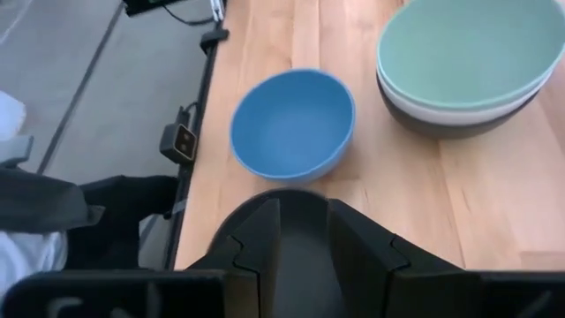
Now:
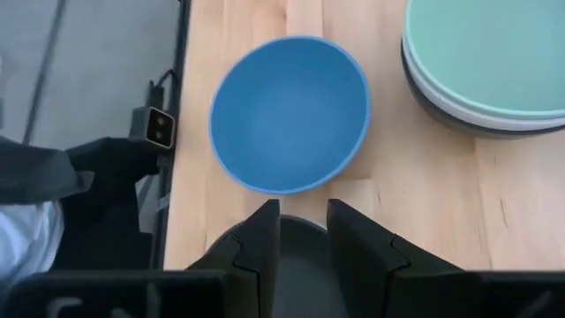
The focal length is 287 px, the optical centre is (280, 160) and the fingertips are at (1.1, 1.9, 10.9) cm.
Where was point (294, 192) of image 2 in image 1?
[295, 176]
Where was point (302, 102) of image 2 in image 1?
[302, 122]
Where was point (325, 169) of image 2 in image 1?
[317, 162]
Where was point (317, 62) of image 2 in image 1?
[314, 88]
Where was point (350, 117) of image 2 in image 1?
[340, 126]
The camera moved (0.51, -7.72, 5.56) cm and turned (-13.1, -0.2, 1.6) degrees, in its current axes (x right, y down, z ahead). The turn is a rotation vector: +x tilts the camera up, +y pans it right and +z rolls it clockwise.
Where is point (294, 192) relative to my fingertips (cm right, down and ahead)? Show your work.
In image 1: (295, 176)
Lens distortion: small
Without the rotation = (295, 176) rotated by (13.1, 0.2, -1.6) degrees = (296, 109)
Parallax in y = 109 - 192 = -83 px
Pixels from centre = 109 - 160 = -51 px
Depth = (focal length · move down - pixels from centre · move ahead) / parallax = (287 · (-7.72) - (-51) · 5.56) / (-83) = (-2215.64 - (-283.56)) / (-83) = -1932.08 / (-83) = 23.3 cm
Right of the camera = (x - centre x) · depth / focal length = (294 - 280) · 23.3 / 287 = 1.1 cm
Down from the camera = (y - centre y) · depth / focal length = (192 - 160) · 23.3 / 287 = 2.6 cm
Offset = (right, down, depth) - fingertips = (1.1, 2.6, 23.3) - (1.1, 1.9, 10.9) = (0.0, 0.7, 12.4) cm
Would closing now pinch that exact spot? no
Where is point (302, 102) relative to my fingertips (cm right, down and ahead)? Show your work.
In image 1: (302, 122)
Lens distortion: small
Without the rotation = (302, 122) rotated by (13.1, 0.2, -1.6) degrees = (302, 51)
Parallax in y = 51 - 102 = -51 px
Pixels from centre = 51 - 160 = -109 px
Depth = (focal length · move down - pixels from centre · move ahead) / parallax = (287 · (-7.72) - (-109) · 5.56) / (-51) = (-2215.64 - (-606.04)) / (-51) = -1609.6 / (-51) = 31.6 cm
Right of the camera = (x - centre x) · depth / focal length = (302 - 280) · 31.6 / 287 = 2.4 cm
Down from the camera = (y - centre y) · depth / focal length = (102 - 160) · 31.6 / 287 = -6.4 cm
Offset = (right, down, depth) - fingertips = (2.4, -6.4, 31.6) - (1.1, 1.9, 10.9) = (1.3, -8.3, 20.7) cm
Would closing now pinch that exact spot? no
